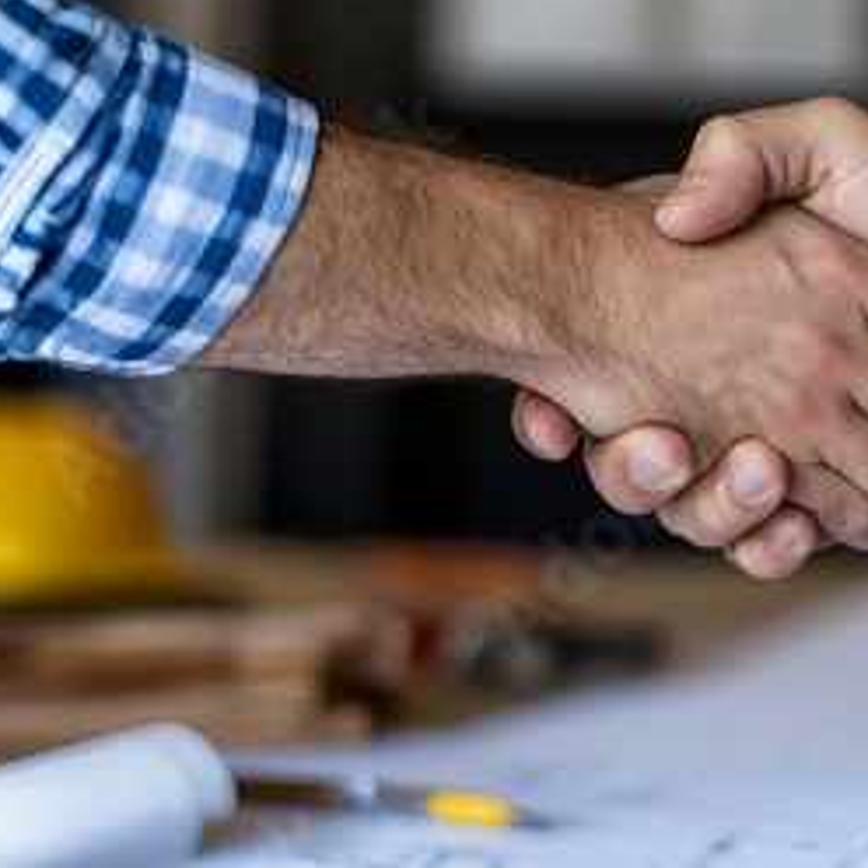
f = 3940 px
Input: In terms of distance to the camera, which is greater: the tool on table @ x=386, y=799 or pixel x=831, y=145? Reply in plain English.
Output: Measured from the camera, the farther of the tool on table @ x=386, y=799 and pixel x=831, y=145 is pixel x=831, y=145.
Input: Which is at a greater distance from the camera, pixel x=719, y=411 or pixel x=295, y=152? Reply in plain English.
Output: Measured from the camera, the farther of pixel x=719, y=411 and pixel x=295, y=152 is pixel x=719, y=411.
Input: How far from the camera would you say pixel x=285, y=194 is? Reply in plain English.
Output: Pixel x=285, y=194 is at a depth of 1.64m.
Input: How far from pixel x=831, y=145 is the tool on table @ x=386, y=799? Reply in plain English.
Output: Going straight from the tool on table @ x=386, y=799 to pixel x=831, y=145 covers 0.44m.
